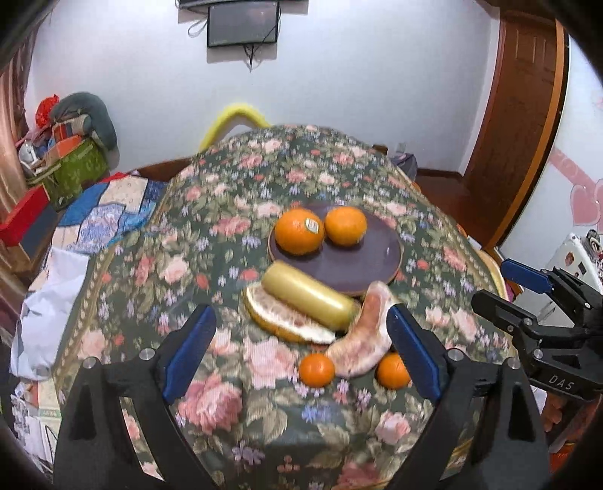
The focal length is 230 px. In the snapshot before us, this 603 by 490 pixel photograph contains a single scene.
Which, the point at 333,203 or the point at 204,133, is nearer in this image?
the point at 333,203

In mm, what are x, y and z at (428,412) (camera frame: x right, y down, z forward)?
(126, 169, 158)

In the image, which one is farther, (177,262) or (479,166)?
(479,166)

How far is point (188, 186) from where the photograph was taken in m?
0.530

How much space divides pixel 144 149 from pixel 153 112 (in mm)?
272

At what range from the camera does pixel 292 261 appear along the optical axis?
1.025 ft

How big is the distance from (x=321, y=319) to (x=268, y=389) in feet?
0.297

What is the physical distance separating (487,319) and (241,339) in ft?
0.735

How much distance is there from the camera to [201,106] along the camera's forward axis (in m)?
1.147

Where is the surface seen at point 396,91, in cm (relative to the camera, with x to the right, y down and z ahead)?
(68.0, -109.6, 131.6)

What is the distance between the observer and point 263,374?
0.194 meters

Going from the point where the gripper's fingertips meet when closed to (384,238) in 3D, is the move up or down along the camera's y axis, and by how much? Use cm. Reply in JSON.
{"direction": "up", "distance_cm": 4.3}

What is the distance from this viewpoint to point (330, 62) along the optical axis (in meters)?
1.121

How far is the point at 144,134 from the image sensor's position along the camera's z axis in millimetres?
1135

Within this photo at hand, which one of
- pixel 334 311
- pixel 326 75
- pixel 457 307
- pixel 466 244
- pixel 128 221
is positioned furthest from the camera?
pixel 326 75

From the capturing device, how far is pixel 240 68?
104.3cm

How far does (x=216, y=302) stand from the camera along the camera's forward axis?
0.837 feet

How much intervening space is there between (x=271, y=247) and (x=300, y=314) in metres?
0.113

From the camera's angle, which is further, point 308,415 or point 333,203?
point 333,203

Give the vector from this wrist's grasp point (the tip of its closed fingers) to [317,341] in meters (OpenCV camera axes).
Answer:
(0.016, 0.066, 0.091)

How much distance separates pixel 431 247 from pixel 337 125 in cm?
137.0

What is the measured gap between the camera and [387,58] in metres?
1.122

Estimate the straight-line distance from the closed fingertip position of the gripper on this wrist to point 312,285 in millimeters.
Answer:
112

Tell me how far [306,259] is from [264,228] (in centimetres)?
8.9

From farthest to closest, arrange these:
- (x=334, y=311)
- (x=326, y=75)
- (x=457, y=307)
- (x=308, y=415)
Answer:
(x=326, y=75) → (x=457, y=307) → (x=334, y=311) → (x=308, y=415)

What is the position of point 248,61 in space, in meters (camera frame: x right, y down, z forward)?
(-0.313, -1.066, 1.027)

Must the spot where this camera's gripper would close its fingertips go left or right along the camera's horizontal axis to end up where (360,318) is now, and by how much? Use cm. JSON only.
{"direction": "right", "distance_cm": 5.9}
